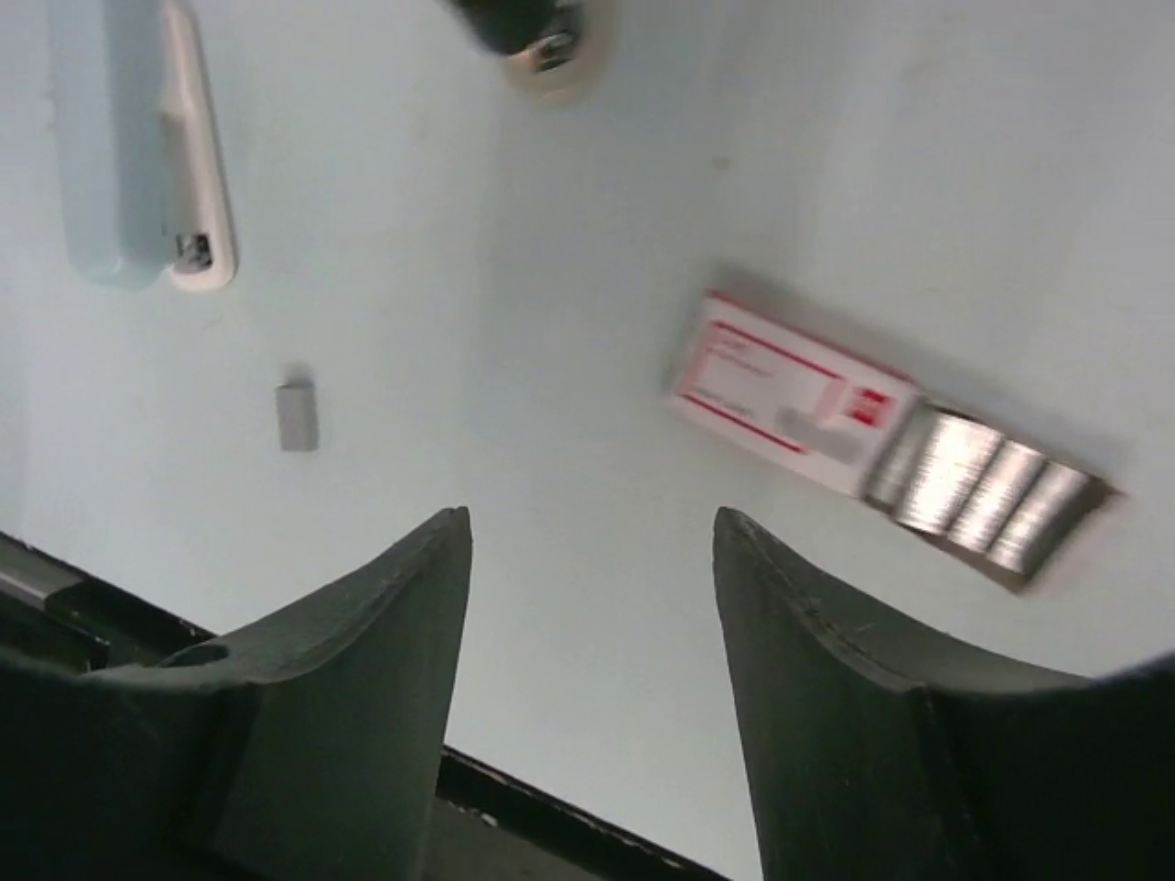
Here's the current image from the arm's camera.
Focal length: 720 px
the red-and-white staple box at [790, 390] observed depth:
214 millimetres
measured depth of the stapler at [138, 149]:
245 millimetres
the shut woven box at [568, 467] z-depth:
Not in the image
